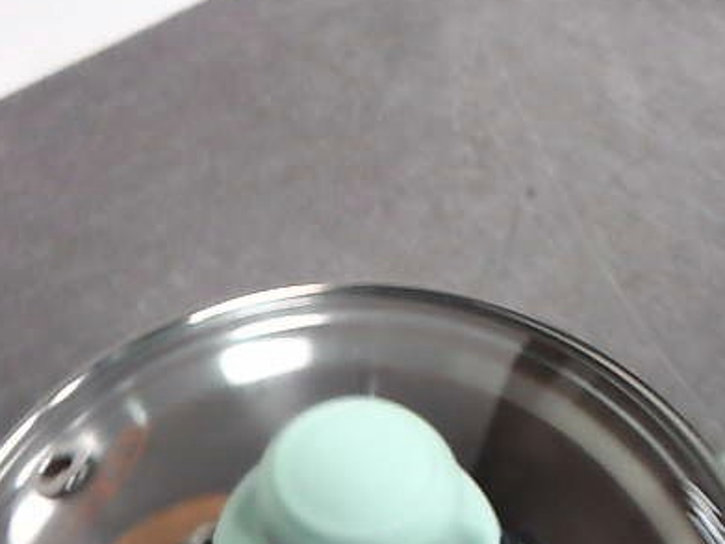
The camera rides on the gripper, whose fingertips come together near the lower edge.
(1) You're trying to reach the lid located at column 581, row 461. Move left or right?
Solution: right
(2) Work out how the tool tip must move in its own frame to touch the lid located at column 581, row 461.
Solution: right by 5.2 cm / down by 2.0 cm / forward by 6.2 cm
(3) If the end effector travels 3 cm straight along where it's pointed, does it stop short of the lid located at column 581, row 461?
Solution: yes
